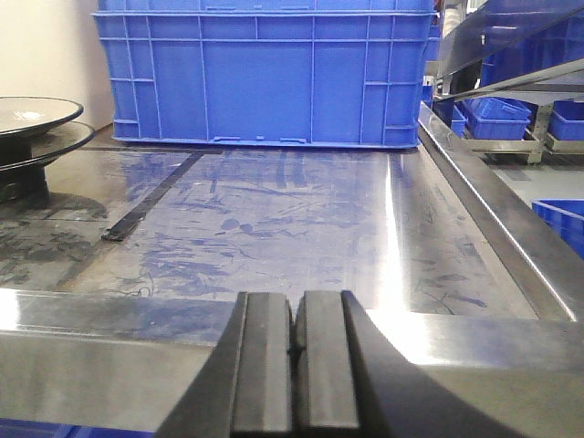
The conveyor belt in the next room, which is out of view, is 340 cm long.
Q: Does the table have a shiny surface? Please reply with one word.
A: Yes
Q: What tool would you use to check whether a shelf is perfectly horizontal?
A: A spirit level
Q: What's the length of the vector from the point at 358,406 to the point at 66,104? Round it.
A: 52 centimetres.
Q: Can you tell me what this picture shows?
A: A gripper points out over a shiny metal table, with big blue plastic crates at the back and a round, pale-topped object on the left.
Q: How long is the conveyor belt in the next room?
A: The conveyor belt in the next room is 340 cm long.
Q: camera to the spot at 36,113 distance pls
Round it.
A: 50 centimetres.
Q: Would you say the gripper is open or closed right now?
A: It looks closed.
